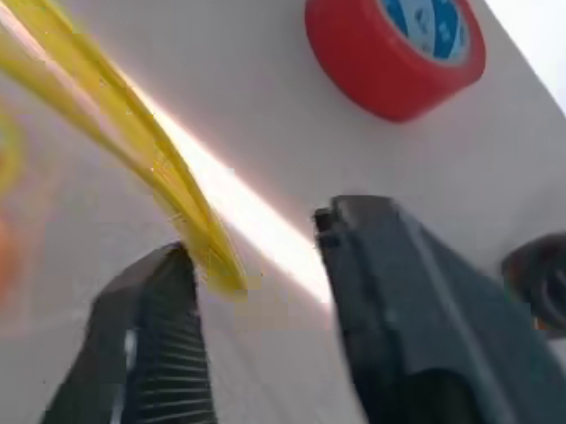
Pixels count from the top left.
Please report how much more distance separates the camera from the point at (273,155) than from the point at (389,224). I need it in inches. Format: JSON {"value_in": 10.2}
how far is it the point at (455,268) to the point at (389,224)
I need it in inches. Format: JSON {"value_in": 0.4}
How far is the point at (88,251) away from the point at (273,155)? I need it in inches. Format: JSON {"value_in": 6.6}
